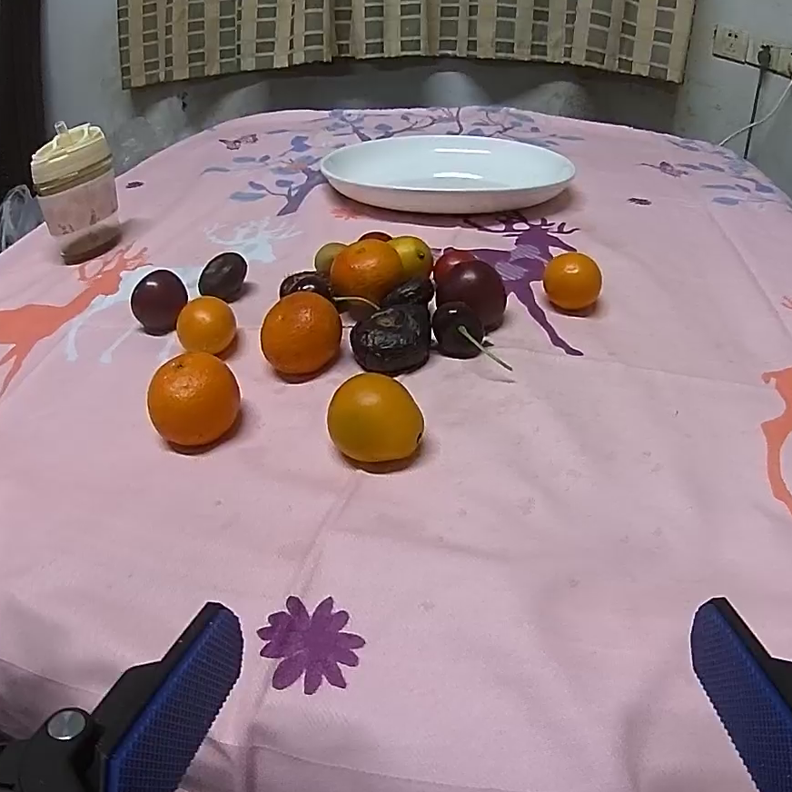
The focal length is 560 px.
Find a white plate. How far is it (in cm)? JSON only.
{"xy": [418, 172], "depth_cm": 56.2}
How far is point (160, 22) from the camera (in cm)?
96.0
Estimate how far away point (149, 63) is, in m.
1.037
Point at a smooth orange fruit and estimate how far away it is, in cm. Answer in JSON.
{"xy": [574, 279], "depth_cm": 33.1}
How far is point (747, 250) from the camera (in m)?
0.442
